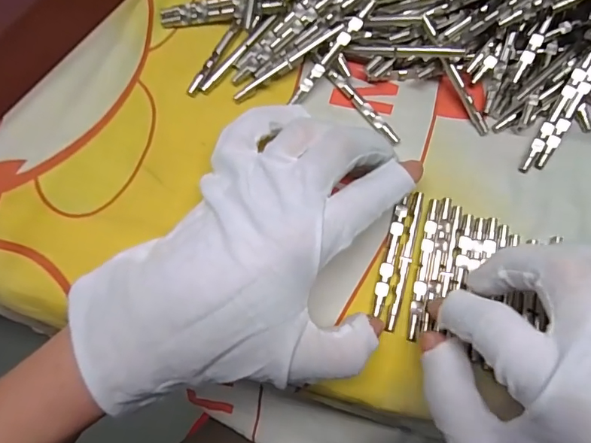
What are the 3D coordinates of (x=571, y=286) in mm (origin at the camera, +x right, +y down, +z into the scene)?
(95, 22, 150)

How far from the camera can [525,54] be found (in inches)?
8.47

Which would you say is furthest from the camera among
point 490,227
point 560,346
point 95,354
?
point 490,227

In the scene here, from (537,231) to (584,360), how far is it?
3.44 inches

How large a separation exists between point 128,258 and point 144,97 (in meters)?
0.092

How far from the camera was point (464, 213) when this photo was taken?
218 mm

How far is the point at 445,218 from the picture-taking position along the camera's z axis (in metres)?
0.217

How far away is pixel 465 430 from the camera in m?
0.170

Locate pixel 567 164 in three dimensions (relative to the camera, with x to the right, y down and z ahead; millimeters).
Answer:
(142, -30, 223)

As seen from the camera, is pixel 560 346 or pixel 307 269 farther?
pixel 307 269

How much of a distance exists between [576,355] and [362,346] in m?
0.079

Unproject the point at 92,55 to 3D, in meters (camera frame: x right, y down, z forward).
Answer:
(-0.108, -0.089, 0.241)

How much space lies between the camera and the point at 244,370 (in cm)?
18.2

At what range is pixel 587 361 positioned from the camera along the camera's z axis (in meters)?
0.141

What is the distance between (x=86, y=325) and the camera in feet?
0.588

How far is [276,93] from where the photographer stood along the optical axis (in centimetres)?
23.9

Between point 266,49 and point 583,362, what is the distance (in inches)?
7.77

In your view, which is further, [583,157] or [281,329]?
[583,157]

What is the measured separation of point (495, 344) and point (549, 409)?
0.024 m

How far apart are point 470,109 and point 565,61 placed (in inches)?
2.05

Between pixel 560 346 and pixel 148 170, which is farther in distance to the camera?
pixel 148 170

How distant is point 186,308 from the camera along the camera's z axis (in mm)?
176

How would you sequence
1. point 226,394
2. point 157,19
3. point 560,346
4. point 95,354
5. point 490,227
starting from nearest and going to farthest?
point 560,346, point 95,354, point 490,227, point 157,19, point 226,394
